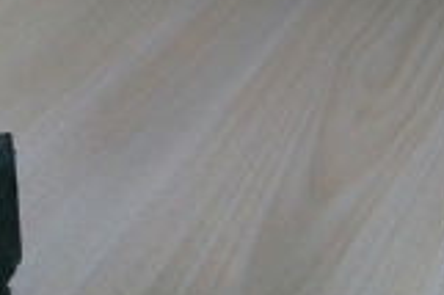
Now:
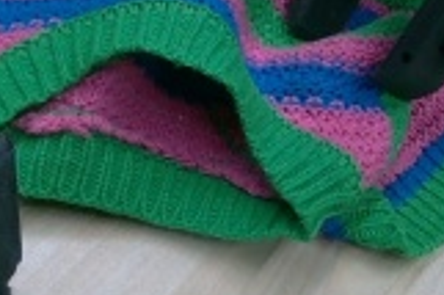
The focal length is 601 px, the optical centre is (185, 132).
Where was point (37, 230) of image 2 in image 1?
out of view
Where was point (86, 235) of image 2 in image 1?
out of view
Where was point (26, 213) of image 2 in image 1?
out of view
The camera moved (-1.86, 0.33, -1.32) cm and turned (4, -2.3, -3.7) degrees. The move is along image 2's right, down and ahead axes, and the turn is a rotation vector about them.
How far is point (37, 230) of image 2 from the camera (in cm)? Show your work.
Same point in image 1: out of view, so can't triangulate
Estimated depth ≈ 16.2 cm
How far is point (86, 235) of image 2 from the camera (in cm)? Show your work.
Same point in image 1: out of view, so can't triangulate
Estimated depth ≈ 16.4 cm
